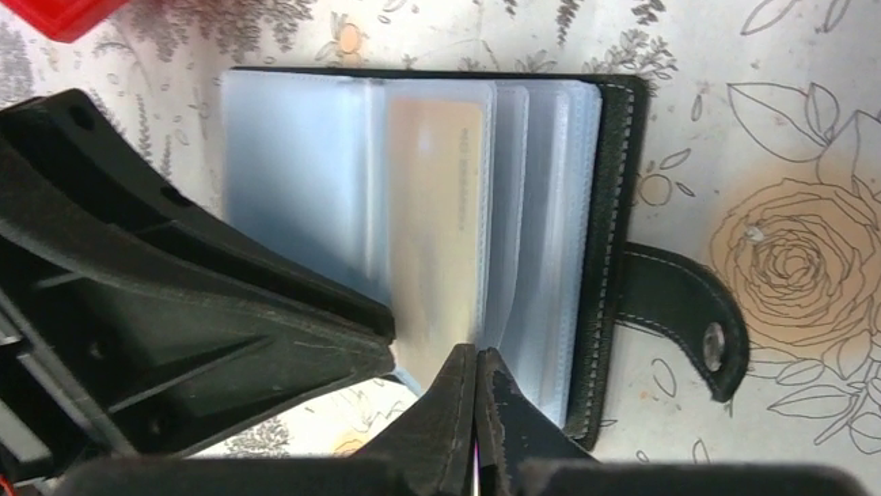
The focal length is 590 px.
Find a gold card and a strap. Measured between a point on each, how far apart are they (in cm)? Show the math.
Gold card: pixel (437, 174), depth ≈ 16.0 cm
Strap: pixel (676, 303), depth ≈ 15.2 cm
Offset across the image ≈ 7.1 cm
Depth offset = 16.0 - 15.2 = 0.8 cm
Total distance = √(offset across the image² + depth offset²) = √(7.1² + 0.8²) = 7.1 cm
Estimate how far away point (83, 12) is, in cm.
22.2
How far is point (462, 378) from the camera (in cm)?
11.5
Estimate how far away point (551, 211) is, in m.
0.15
